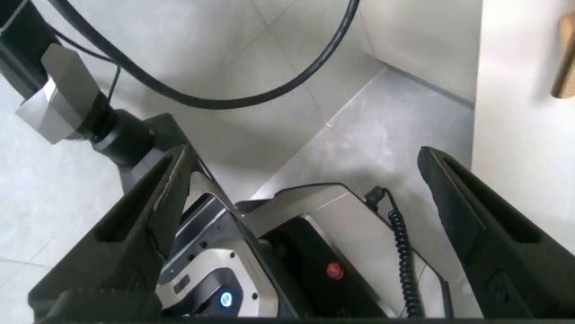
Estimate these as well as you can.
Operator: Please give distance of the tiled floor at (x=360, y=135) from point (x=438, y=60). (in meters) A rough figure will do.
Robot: About 0.31 meters
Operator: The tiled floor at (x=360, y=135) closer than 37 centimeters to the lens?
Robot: No
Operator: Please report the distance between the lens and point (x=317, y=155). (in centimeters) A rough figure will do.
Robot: About 96 centimeters
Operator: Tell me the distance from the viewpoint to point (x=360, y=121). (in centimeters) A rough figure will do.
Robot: About 92 centimeters
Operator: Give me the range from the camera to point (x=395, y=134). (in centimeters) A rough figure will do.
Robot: About 84 centimeters
